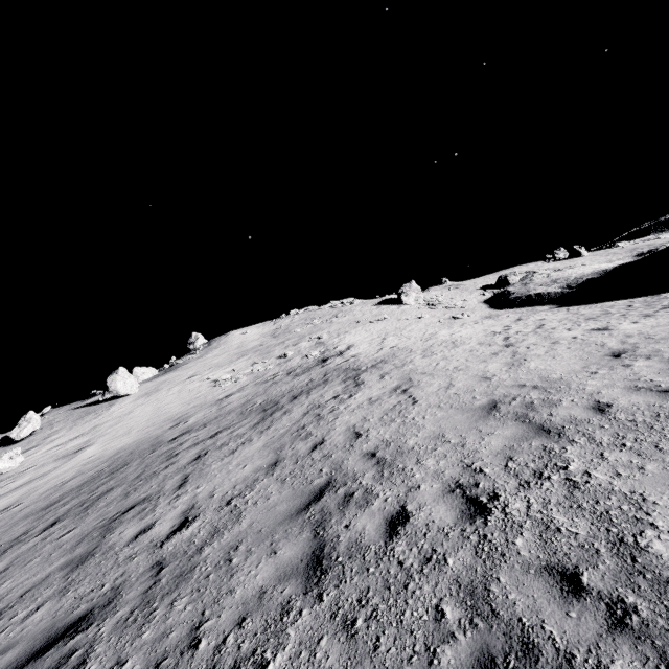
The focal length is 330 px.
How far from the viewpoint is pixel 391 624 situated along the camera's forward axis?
10.1 feet

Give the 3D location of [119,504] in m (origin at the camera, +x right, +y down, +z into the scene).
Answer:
(-5.89, 4.65, 9.16)

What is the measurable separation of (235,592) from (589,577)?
3.90m

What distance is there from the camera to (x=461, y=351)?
14633mm

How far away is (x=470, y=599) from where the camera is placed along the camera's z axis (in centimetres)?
302

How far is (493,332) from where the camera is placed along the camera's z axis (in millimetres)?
18688

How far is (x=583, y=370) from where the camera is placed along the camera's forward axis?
7934 millimetres

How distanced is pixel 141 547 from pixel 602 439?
821 cm

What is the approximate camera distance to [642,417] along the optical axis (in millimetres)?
5012

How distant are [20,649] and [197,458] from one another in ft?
19.5

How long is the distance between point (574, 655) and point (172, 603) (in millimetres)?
4645

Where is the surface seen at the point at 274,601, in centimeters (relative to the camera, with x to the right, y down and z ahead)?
(-69, 309, 387)

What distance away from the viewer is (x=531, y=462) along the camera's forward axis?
4.76 metres

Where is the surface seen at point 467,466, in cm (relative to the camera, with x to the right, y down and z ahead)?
(207, 205, 518)

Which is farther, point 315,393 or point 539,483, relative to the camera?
point 315,393

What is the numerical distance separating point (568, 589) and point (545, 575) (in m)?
0.21

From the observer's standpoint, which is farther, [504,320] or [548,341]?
[504,320]

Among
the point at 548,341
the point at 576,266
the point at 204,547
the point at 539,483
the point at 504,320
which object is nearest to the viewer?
the point at 539,483

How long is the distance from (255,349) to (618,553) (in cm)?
3596

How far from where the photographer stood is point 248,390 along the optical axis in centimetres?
2114

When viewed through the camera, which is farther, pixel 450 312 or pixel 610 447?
pixel 450 312

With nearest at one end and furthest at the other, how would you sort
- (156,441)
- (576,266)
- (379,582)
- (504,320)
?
(379,582) < (156,441) < (504,320) < (576,266)

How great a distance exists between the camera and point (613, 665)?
2.16 metres
